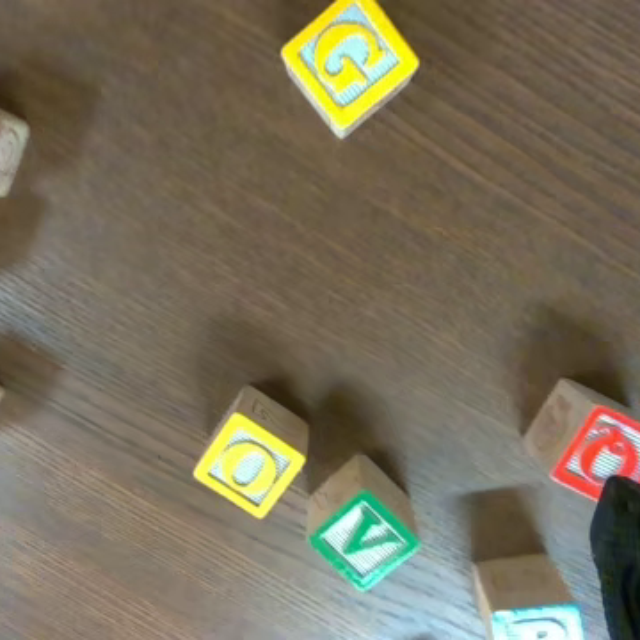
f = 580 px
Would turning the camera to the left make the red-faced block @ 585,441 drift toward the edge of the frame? yes
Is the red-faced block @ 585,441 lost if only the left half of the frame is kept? yes
